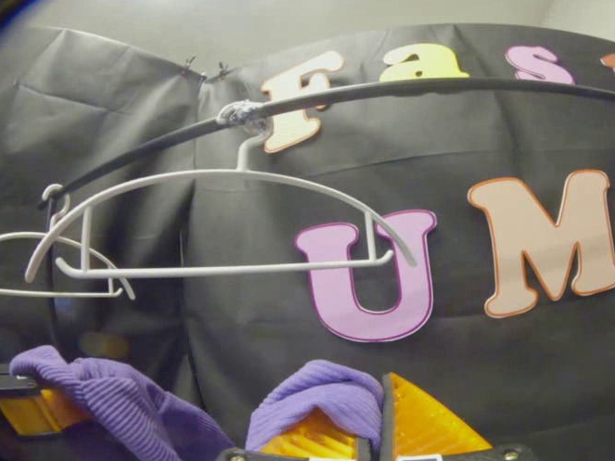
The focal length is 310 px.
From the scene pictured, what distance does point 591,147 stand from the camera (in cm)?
42.7

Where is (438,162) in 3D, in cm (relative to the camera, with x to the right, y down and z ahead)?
(26.8, -16.8, 56.8)

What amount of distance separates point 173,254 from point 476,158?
0.75 m

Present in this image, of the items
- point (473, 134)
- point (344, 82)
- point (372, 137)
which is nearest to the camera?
point (473, 134)

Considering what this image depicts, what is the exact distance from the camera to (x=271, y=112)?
0.928 feet

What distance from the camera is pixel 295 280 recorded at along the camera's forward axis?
64.1 centimetres

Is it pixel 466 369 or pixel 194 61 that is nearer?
pixel 466 369

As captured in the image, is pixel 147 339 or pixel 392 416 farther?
pixel 147 339

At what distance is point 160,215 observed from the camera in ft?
2.16

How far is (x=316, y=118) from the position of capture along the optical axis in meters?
0.73

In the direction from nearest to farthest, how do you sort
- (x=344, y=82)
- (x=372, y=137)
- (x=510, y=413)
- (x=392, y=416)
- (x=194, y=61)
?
(x=392, y=416) < (x=510, y=413) < (x=372, y=137) < (x=344, y=82) < (x=194, y=61)

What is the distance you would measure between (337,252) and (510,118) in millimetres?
547

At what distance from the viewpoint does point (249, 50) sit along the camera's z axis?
3.356 ft

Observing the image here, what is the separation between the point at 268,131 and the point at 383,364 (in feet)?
1.72

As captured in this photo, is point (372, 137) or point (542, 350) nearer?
point (542, 350)

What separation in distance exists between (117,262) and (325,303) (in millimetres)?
499

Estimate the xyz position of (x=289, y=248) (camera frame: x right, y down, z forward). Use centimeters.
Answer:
(-4.0, 4.4, 66.4)

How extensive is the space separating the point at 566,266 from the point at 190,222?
0.90 m

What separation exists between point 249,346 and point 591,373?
2.509ft

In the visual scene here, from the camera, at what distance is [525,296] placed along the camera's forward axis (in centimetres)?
44.1

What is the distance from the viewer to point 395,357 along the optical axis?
1.729 feet

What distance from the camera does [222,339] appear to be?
0.63 meters

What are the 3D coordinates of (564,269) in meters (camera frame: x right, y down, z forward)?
(0.495, 0.078, 0.414)
